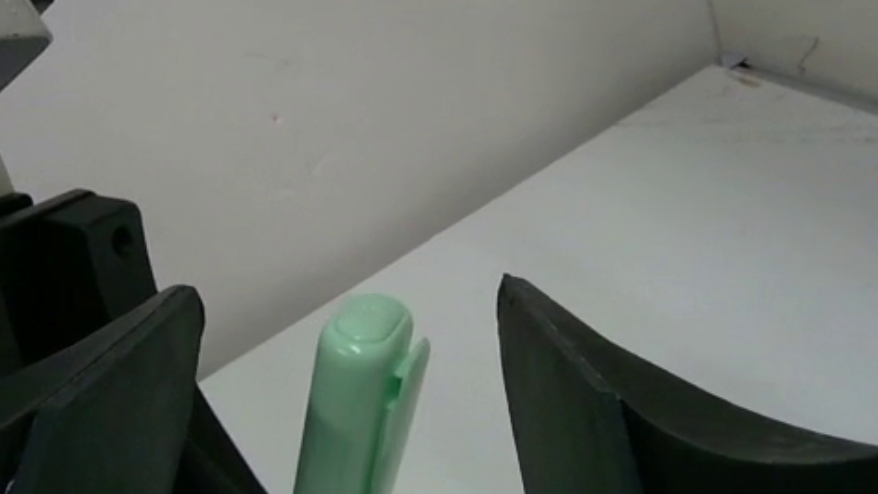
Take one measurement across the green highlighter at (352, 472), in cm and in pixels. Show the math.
Actual size ≈ 1.8 cm
Edges: (300, 463), (393, 480)
Size in the image = √((393 − 300)² + (480 − 463)²) = 95 px
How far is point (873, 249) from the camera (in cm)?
50.4
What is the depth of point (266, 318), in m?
0.72
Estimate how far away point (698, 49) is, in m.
0.79
